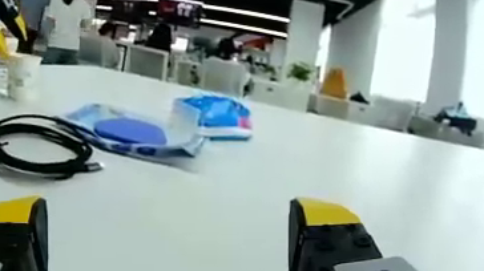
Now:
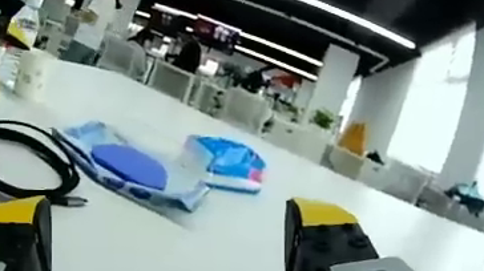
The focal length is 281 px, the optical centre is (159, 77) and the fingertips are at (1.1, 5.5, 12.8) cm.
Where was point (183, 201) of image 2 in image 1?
[185, 148]
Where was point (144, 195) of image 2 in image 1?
[150, 152]
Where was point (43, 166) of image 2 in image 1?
[56, 147]
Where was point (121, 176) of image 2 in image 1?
[125, 141]
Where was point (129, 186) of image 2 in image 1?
[136, 147]
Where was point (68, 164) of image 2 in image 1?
[79, 141]
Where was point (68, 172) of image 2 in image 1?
[81, 147]
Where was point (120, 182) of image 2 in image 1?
[126, 146]
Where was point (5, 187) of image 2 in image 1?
[30, 166]
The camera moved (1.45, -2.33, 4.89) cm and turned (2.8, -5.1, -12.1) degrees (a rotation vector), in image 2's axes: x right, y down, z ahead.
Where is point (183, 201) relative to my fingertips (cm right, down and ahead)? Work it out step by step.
Same point in image 1: (185, 148)
Lens distortion: too large to triangulate
Estimated depth ≈ 29.7 cm
Right of the camera ≈ 2.7 cm
Down from the camera ≈ 14.0 cm
Offset = (right, down, depth) − fingertips = (2.7, 14.0, 29.7) − (1.1, 5.5, 12.8) = (1.6, 8.5, 16.9) cm
Would closing now pinch that exact spot? no
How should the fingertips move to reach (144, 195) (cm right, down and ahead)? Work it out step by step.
Same point in image 1: (150, 152)
Lens distortion: too large to triangulate
Estimated depth ≈ 30.7 cm
Right of the camera ≈ -1.8 cm
Down from the camera ≈ 13.8 cm
Offset = (right, down, depth) − fingertips = (-1.8, 13.8, 30.7) − (1.1, 5.5, 12.8) = (-2.9, 8.3, 17.9) cm
Would closing now pinch that exact spot? no
